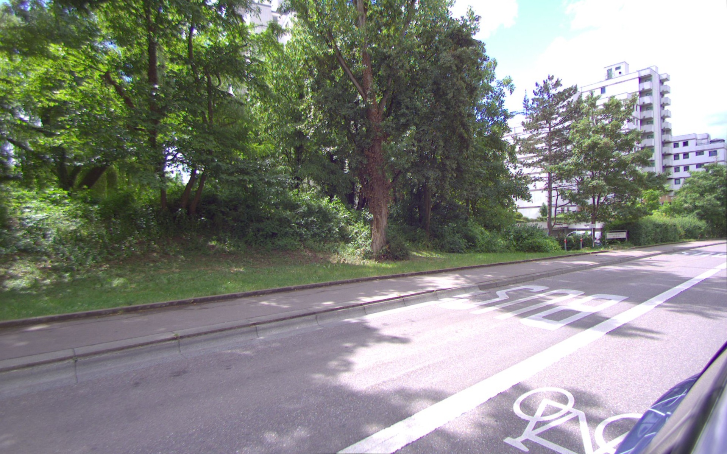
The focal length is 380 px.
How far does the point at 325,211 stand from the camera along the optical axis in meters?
15.7

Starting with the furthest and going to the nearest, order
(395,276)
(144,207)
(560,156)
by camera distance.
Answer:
(560,156), (144,207), (395,276)

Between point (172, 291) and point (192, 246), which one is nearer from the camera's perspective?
point (172, 291)

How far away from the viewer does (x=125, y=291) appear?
7150 millimetres

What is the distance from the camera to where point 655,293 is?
321 inches

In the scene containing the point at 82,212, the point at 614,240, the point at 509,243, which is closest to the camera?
the point at 82,212

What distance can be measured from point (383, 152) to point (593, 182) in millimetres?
16131

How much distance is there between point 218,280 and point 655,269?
1348 cm

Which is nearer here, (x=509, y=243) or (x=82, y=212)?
(x=82, y=212)

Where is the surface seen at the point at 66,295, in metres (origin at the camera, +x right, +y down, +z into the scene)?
(-5.44, 1.31, 7.00)

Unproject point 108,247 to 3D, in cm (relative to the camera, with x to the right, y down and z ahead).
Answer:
(-697, 67, 1046)

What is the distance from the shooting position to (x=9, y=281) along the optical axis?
8227 mm

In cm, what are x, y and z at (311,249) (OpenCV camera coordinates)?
(-169, 93, 1364)

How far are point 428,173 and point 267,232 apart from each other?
6131 millimetres

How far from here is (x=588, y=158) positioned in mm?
23713

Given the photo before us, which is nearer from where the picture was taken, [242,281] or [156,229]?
[242,281]

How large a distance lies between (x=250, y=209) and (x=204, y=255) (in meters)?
3.65

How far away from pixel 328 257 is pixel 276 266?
98.0 inches

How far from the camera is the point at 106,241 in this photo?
35.3ft

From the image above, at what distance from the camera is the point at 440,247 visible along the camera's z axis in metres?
19.0

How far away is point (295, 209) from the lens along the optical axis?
1585cm

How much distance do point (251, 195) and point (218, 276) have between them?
354 cm

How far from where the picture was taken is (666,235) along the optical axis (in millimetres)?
28328
